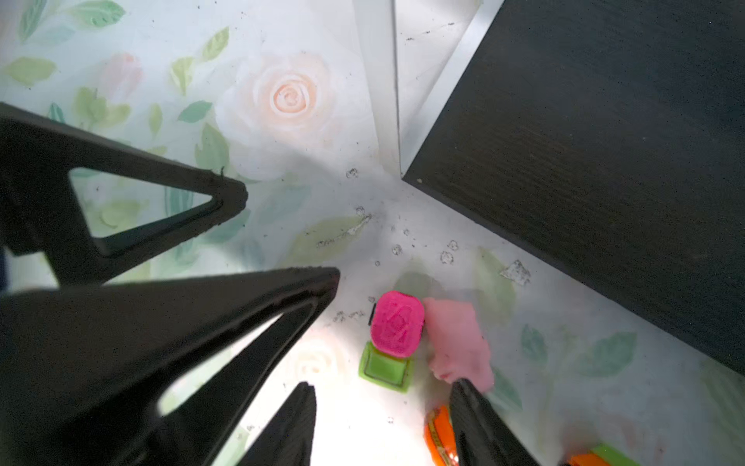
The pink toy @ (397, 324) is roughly 2.5 cm across.
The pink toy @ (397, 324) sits 13.1 cm from the camera.
